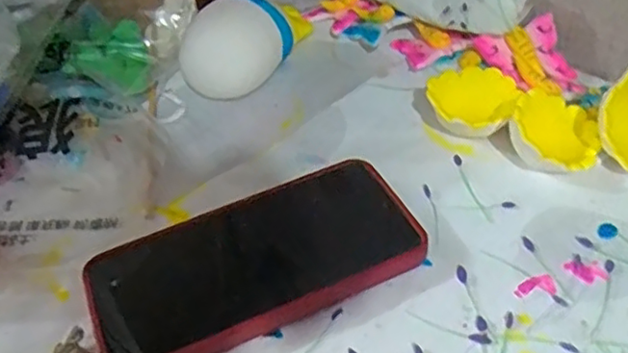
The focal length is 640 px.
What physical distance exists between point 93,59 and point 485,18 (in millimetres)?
276

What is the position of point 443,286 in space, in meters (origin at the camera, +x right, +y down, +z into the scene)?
(0.064, 0.054, 0.317)

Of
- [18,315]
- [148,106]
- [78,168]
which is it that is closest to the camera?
[18,315]

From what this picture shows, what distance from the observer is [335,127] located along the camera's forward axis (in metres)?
0.42

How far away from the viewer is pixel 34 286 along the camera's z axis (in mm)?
348

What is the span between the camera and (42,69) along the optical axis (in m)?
0.46

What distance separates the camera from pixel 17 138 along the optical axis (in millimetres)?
430

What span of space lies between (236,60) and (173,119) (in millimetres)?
62

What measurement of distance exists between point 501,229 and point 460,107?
0.286 ft

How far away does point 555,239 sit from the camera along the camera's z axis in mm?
331

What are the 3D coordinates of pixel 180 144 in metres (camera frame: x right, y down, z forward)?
(-0.088, -0.021, 0.425)

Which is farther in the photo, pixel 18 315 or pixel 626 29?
pixel 626 29

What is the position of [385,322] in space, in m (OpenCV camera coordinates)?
(0.034, 0.070, 0.306)

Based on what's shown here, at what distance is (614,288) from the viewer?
306 millimetres

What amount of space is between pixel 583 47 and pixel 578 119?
7.9 cm

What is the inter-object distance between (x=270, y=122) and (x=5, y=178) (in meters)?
0.18

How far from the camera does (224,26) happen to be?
0.45 metres

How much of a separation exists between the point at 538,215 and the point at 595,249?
34mm

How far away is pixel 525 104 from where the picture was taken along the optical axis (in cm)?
36.6

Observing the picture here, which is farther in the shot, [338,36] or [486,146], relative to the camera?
[338,36]

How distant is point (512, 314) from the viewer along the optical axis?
0.987ft

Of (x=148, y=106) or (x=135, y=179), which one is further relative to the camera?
(x=148, y=106)

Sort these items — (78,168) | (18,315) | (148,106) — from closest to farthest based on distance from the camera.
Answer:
(18,315) < (78,168) < (148,106)
